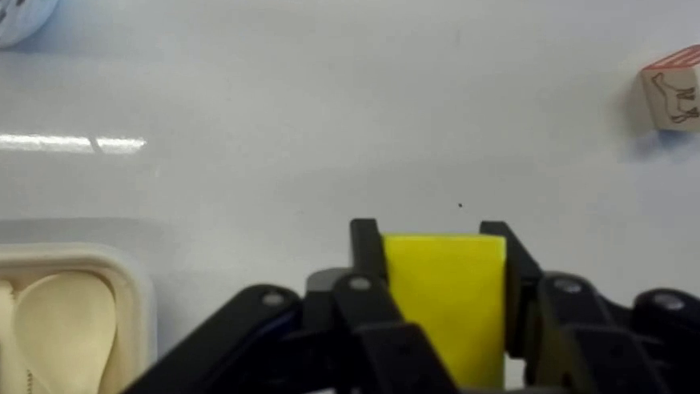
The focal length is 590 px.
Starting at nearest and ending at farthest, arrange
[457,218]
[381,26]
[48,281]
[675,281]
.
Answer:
[48,281] → [381,26] → [457,218] → [675,281]

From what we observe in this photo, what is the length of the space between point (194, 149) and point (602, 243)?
198 mm

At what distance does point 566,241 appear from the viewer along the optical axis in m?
0.287

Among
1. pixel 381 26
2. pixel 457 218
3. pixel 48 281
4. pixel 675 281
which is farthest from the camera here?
pixel 675 281

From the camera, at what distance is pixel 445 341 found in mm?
138

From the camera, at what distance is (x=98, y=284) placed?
8.85 inches

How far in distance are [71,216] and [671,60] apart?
0.270m

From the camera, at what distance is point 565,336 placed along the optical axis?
0.338 feet

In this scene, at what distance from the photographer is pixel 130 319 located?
0.227 metres

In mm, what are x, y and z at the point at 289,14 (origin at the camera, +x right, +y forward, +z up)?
(-24, 235, 73)

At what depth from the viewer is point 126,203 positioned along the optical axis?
0.230m

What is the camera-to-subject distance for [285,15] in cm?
23.4

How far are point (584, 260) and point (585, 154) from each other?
5.2cm

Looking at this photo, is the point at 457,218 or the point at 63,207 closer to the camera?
the point at 63,207

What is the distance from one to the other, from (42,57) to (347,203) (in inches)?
5.24

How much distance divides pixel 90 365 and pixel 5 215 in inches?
2.64

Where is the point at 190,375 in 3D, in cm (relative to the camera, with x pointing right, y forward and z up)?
(-2.6, 9.5, -2.9)

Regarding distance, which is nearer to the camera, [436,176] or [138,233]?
[138,233]

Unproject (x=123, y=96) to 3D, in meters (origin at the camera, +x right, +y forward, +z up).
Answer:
(-0.088, 0.223, 0.039)

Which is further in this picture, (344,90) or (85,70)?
(344,90)

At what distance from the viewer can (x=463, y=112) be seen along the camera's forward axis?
0.261 metres

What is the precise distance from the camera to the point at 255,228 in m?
0.246

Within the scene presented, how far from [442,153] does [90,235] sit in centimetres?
15.2
